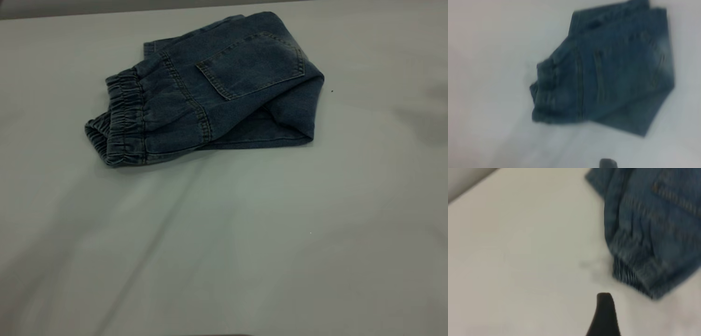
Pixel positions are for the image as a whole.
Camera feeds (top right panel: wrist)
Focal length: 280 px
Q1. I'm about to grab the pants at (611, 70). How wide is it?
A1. about 26.9 centimetres

